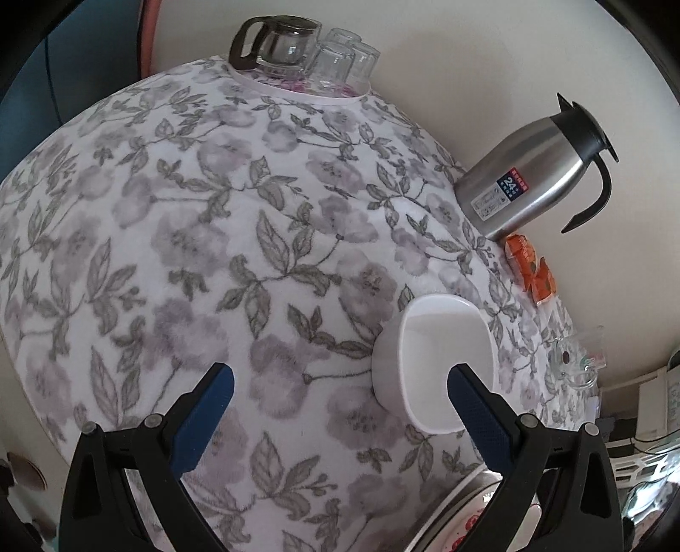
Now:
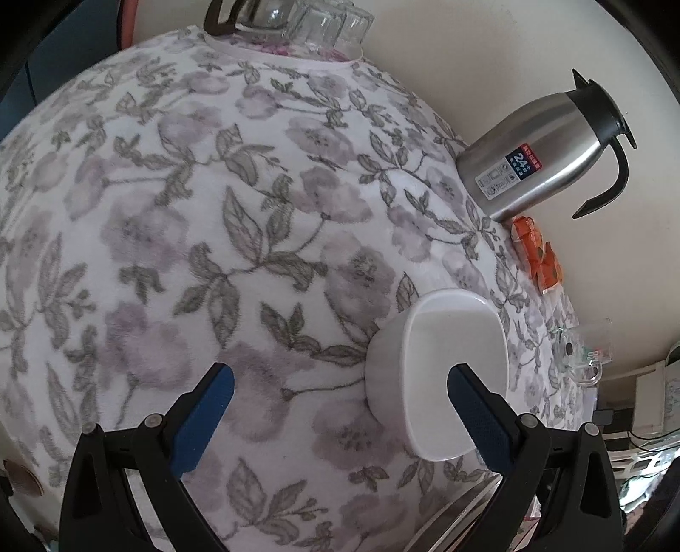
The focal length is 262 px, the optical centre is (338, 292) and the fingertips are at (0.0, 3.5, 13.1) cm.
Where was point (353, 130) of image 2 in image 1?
[362, 162]
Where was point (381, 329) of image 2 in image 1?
[385, 329]
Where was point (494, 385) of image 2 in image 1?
[489, 385]
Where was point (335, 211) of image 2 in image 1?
[347, 233]
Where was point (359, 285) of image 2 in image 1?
[367, 293]
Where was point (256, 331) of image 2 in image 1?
[283, 327]
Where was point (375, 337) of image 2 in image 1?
[380, 336]
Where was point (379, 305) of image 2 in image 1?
[383, 310]
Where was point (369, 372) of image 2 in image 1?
[374, 365]
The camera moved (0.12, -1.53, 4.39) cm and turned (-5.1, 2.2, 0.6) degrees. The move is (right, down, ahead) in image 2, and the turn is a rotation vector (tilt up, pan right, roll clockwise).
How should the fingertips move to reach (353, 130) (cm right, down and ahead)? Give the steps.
In image 1: (362, 162)
Lens distortion: too large to triangulate
Depth by eye ≈ 24.9 cm
Right of the camera ≈ 1.6 cm
Down from the camera ≈ -17.9 cm
From the fingertips = (right, down, depth) - fingertips = (1.6, -17.9, 24.9) - (0.0, 3.5, 13.1) = (1.6, -21.4, 11.8) cm
Between the fingers? no
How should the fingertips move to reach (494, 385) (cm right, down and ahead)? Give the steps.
In image 1: (489, 385)
Lens distortion: too large to triangulate
Depth by eye ≈ 16.7 cm
Right of the camera ≈ 12.0 cm
Down from the camera ≈ 7.2 cm
From the fingertips = (right, down, depth) - fingertips = (12.0, 7.2, 16.7) - (0.0, 3.5, 13.1) = (12.0, 3.7, 3.6) cm
Between the fingers? no
